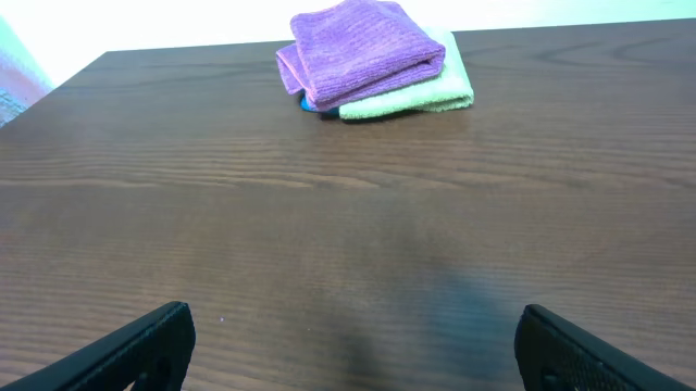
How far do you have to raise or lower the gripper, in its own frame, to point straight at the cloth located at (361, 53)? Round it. up: 2 inches
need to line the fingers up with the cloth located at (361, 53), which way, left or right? right
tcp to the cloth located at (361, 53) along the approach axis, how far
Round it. 13 inches
